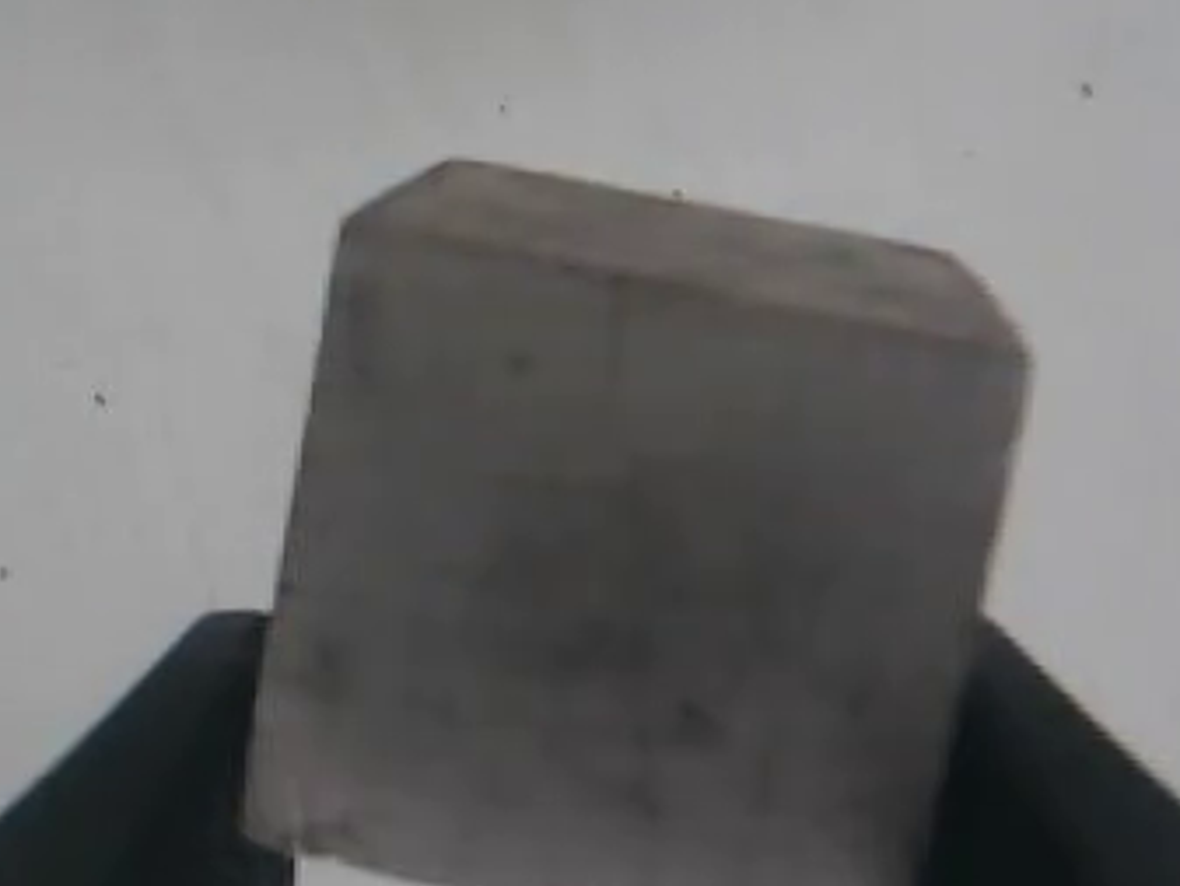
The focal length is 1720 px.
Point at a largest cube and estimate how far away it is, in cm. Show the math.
Location: (653, 467)
Edges: (297, 489), (971, 635)
Size in the image = sqrt((971 - 297)^2 + (635 - 489)^2) = 690 px
Real size ≈ 4.0 cm
Distance from the camera = focal length * real size / size in the image = 1720 * 4.0 / 690 = 10.0 cm
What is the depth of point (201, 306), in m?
0.194
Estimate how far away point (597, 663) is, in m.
0.099
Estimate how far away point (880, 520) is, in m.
0.097
